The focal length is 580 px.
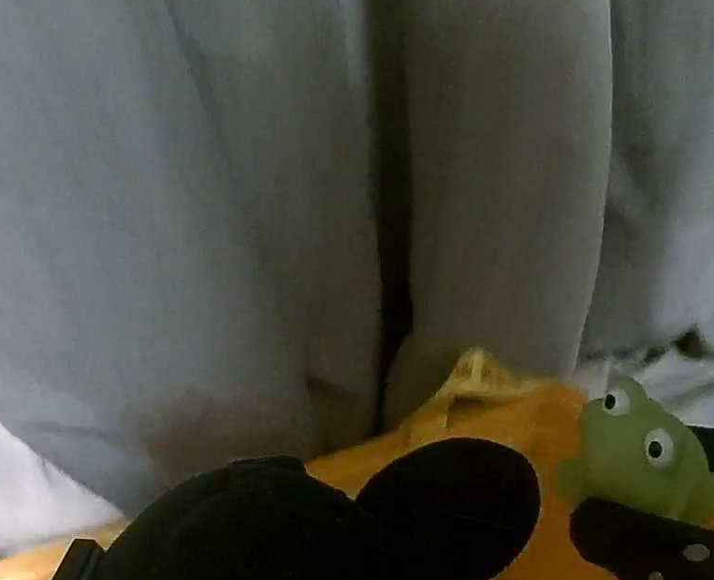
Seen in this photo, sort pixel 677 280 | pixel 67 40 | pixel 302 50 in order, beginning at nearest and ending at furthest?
pixel 67 40, pixel 302 50, pixel 677 280

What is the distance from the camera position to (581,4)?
0.639ft

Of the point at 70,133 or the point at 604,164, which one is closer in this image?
the point at 70,133

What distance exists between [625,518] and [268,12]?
0.561ft

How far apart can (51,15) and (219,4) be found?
51 mm

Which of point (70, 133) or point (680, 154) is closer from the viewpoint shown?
point (70, 133)

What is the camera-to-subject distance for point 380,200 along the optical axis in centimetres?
23.6

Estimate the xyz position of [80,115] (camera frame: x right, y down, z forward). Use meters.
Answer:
(-0.070, -0.050, 0.137)

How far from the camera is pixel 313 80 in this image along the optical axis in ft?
0.604

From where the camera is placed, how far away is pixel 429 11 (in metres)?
0.193

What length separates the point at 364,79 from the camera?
20.3 cm

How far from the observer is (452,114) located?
20.8 cm

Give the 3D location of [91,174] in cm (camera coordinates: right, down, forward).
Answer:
(-7.2, -3.5, 14.7)

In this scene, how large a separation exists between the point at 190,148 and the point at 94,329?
0.067 meters

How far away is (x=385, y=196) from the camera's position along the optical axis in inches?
9.48

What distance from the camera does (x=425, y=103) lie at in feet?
0.688

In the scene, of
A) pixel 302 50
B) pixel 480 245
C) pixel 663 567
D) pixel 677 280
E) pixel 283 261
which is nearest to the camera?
pixel 663 567

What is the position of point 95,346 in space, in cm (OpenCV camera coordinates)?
(-8.6, 1.7, 17.7)

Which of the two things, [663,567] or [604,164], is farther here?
[604,164]

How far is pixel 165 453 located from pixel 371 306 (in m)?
0.104

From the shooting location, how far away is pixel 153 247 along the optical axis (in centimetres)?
16.7

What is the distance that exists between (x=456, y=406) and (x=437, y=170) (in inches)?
3.88

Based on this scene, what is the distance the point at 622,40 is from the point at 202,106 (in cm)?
23.3
